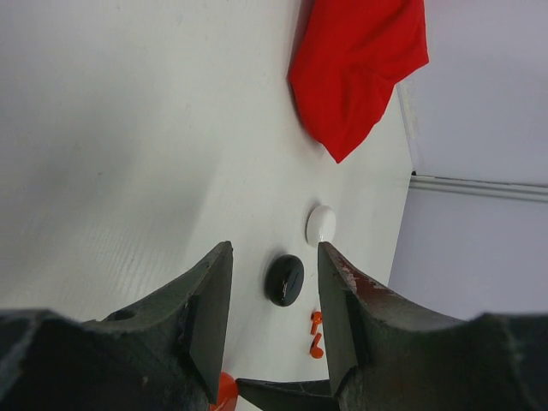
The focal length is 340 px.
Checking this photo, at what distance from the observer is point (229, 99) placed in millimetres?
227

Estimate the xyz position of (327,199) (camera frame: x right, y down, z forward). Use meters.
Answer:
(0.058, -0.007, 0.406)

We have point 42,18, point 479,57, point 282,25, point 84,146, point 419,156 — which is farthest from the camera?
point 419,156

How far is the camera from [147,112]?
0.173 metres

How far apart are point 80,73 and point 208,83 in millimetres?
81

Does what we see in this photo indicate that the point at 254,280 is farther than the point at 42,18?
Yes

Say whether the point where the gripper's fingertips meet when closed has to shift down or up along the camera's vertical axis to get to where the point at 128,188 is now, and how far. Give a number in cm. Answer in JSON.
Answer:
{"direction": "up", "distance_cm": 2.7}

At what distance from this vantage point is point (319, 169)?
375mm

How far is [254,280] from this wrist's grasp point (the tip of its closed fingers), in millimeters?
147

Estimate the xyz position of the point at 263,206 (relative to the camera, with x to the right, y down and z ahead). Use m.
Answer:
(-0.014, 0.002, 0.283)

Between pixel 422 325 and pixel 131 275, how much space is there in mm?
158

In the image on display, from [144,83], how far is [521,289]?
0.909 metres

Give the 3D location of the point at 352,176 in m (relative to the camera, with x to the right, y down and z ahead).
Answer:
(0.104, -0.040, 0.477)

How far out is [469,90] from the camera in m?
0.587

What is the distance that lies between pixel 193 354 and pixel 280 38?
0.852ft

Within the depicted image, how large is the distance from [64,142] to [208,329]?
4.14 inches

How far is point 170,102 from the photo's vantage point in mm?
184

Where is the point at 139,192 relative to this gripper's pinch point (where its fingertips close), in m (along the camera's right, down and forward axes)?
(-0.071, -0.026, 0.026)

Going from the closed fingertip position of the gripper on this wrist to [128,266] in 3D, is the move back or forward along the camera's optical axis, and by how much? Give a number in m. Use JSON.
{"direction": "forward", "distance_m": 0.027}

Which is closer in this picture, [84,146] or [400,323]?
[400,323]

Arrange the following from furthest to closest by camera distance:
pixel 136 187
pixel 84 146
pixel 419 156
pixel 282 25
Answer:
1. pixel 419 156
2. pixel 282 25
3. pixel 136 187
4. pixel 84 146

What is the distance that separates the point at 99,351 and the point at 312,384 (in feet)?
0.794

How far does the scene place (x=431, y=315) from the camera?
73 millimetres

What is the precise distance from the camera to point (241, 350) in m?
0.284

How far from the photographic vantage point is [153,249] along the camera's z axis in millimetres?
188

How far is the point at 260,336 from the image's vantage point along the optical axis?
31.0cm

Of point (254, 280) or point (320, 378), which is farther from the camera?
point (320, 378)
